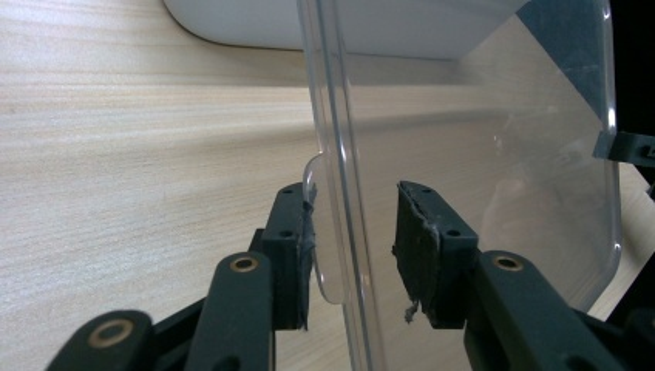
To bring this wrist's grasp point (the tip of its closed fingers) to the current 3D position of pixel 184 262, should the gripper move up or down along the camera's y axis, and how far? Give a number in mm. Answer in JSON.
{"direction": "down", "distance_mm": 22}

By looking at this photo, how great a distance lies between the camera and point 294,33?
0.670ft

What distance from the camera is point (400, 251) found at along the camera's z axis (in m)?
0.097

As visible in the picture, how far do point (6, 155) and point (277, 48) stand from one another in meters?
0.147

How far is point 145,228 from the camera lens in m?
0.128

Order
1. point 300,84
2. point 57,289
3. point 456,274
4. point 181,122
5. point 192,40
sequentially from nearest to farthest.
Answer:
point 456,274 < point 57,289 < point 181,122 < point 192,40 < point 300,84

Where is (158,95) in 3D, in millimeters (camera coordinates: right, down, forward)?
(-81, -43, 159)

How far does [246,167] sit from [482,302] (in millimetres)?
124

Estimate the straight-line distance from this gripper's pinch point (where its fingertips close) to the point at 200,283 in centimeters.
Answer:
6.7

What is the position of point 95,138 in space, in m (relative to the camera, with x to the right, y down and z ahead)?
(-0.094, -0.019, 0.135)

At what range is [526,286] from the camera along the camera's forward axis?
61 mm

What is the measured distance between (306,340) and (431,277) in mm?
80

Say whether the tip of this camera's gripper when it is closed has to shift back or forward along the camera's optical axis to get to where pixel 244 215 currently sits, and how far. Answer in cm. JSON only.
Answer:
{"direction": "forward", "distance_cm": 3.7}

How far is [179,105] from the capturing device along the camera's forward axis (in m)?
0.162

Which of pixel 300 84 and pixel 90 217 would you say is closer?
pixel 90 217

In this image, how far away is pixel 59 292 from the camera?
10.6cm

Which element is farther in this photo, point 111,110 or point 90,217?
point 111,110

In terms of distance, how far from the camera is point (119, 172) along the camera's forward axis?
133mm

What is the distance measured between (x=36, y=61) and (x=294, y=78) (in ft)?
0.412

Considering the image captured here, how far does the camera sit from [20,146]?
121mm

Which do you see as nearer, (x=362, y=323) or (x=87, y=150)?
(x=362, y=323)

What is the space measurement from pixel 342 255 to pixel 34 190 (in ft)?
0.361

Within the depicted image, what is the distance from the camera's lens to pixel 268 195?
0.162 meters

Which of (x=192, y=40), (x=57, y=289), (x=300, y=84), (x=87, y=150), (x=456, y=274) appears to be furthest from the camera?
(x=300, y=84)

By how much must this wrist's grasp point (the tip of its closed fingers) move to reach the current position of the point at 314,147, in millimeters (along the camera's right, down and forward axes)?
(-17, -29, 79)

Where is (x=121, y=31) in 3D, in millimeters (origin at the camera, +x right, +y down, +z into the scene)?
(-103, -77, 166)

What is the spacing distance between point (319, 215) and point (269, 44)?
14.6cm
